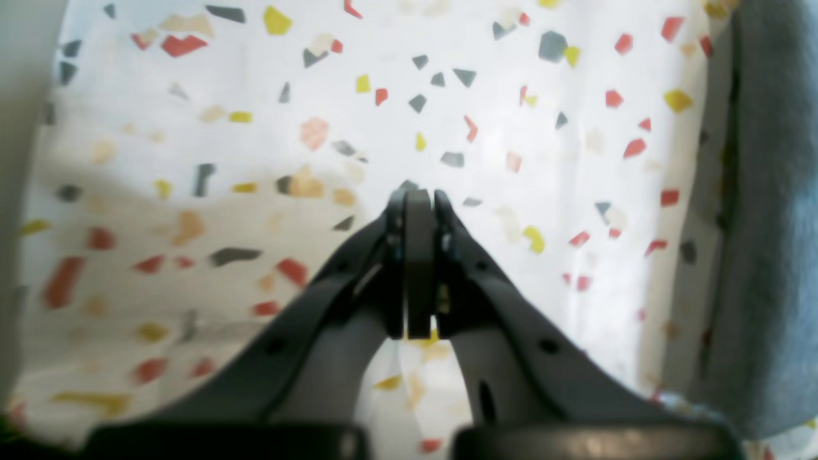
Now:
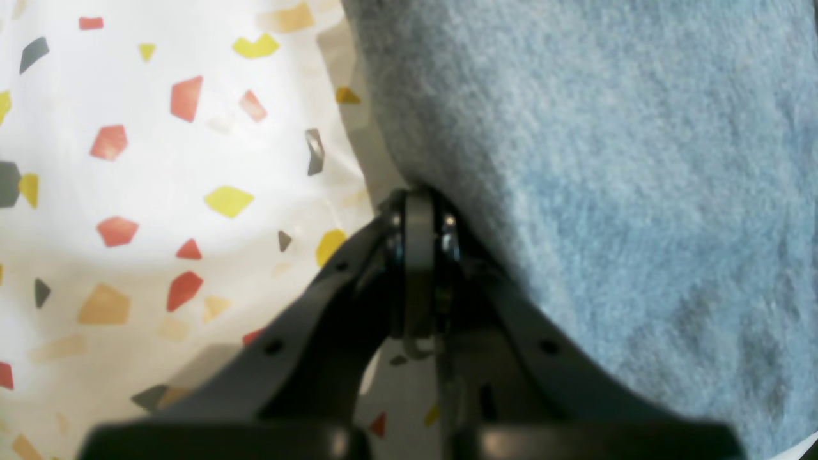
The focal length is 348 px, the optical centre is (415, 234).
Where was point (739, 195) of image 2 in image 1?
out of view
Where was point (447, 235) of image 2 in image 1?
moved
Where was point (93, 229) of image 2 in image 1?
[551, 116]
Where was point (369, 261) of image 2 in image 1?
on the gripper
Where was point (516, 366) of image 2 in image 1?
on the gripper
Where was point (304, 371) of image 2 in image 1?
on the gripper
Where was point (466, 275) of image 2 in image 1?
on the gripper
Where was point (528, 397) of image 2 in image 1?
on the gripper
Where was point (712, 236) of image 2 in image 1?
out of view
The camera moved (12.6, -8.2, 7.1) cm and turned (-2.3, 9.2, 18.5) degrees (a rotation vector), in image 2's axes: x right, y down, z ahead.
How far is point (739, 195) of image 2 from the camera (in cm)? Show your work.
Same point in image 1: out of view, so can't triangulate
Depth ≈ 13.4 cm
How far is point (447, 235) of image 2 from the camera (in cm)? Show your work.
Same point in image 1: it moved, so can't triangulate
Depth ≈ 9.7 cm
